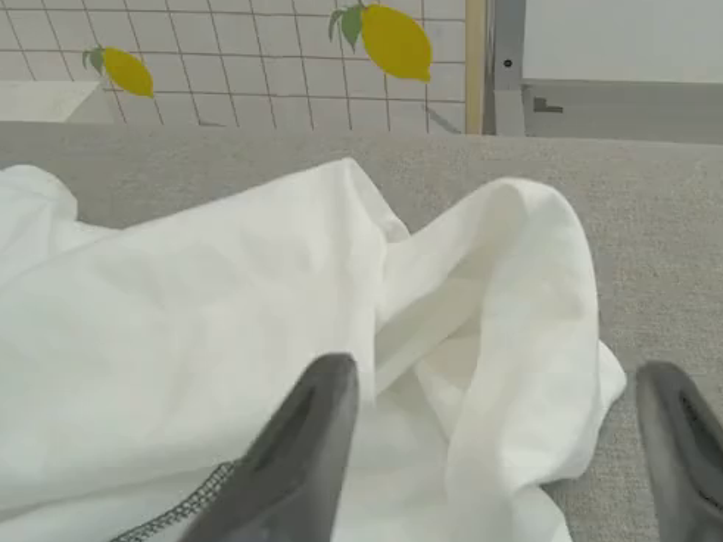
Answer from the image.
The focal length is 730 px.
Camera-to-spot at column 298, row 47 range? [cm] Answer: 89.5
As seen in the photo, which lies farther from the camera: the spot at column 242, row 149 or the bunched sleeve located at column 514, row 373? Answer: spot at column 242, row 149
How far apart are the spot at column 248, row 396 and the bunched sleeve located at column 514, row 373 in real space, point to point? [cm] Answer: 7.2
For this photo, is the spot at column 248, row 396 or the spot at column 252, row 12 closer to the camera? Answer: spot at column 248, row 396
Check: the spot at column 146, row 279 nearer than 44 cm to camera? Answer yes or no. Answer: Yes.
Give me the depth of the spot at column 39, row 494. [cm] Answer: 20.8
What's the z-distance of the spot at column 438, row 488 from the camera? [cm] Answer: 21.3
